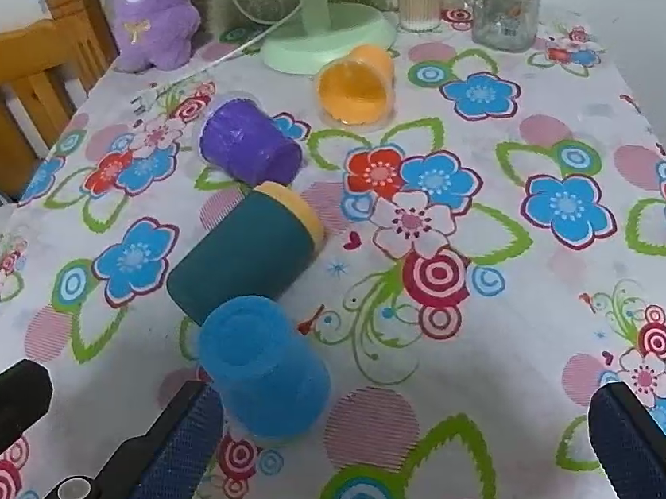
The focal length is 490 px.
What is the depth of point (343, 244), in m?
0.383
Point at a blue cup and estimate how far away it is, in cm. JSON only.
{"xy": [269, 377], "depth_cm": 23.4}
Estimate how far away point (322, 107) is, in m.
0.500
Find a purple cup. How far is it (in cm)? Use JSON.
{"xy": [242, 141], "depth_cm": 38.7}
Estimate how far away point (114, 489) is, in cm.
6.8
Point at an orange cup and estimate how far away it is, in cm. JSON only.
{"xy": [358, 83], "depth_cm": 45.6}
